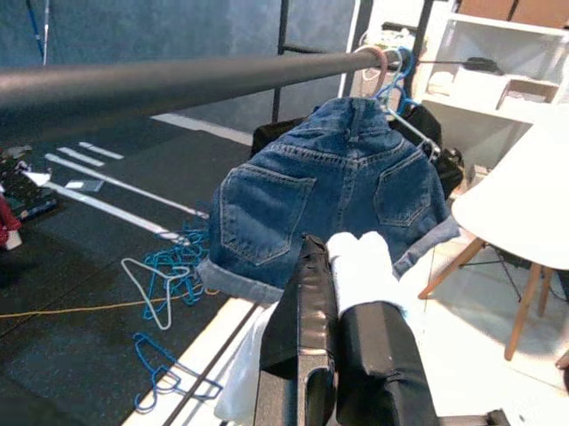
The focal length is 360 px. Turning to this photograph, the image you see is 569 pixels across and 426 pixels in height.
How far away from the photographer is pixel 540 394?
1.181 m

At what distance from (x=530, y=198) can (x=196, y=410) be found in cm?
121.1

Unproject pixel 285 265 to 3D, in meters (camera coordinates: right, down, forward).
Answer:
(-0.003, 0.078, 0.515)

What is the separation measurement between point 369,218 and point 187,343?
2.551ft

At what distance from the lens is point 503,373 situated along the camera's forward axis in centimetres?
123.3

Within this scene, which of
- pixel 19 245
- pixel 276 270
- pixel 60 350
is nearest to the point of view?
pixel 276 270

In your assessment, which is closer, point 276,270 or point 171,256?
point 276,270

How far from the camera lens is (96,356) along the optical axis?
1001 mm

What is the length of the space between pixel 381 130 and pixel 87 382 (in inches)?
38.29

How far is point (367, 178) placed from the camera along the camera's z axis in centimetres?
53.6

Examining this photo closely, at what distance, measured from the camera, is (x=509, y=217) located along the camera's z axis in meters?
1.189

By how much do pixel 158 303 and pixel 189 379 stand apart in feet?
0.973

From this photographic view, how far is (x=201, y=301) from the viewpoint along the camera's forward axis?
1.220m

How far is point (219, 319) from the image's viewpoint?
3.839 feet

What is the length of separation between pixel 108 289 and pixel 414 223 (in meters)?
1.034

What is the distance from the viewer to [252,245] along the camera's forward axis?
0.488 m

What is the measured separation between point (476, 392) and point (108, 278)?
4.221ft

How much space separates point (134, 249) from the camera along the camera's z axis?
4.497 ft

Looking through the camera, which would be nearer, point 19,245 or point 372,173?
point 372,173

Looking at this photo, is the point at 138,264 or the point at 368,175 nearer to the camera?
the point at 368,175

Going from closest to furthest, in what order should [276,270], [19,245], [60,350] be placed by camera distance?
[276,270] → [60,350] → [19,245]

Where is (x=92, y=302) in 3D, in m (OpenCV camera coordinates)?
(-0.626, 0.293, 1.142)

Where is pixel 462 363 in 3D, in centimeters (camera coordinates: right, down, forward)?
(61.1, 53.3, 124.2)
